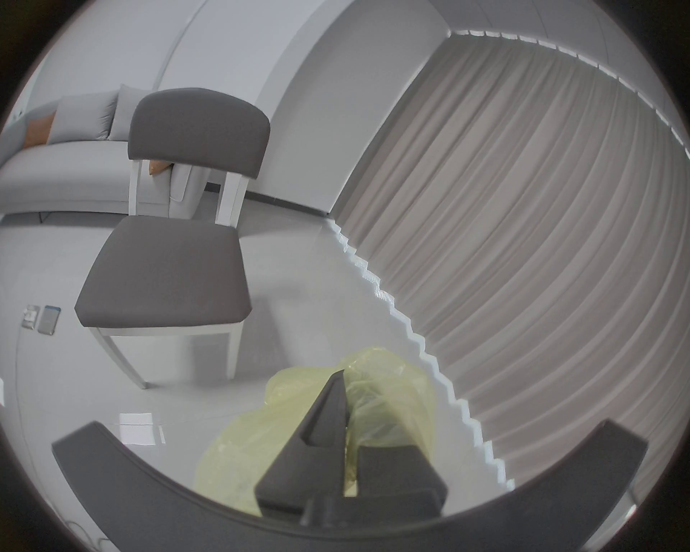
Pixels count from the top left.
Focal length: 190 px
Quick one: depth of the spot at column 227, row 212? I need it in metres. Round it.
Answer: Close to 1.00 m.
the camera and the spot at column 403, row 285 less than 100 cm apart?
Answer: No
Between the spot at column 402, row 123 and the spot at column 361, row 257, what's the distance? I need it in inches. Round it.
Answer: About 55 in.
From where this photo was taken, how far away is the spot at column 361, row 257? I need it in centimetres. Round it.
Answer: About 179 cm from the camera.
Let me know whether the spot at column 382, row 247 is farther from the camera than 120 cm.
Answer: Yes
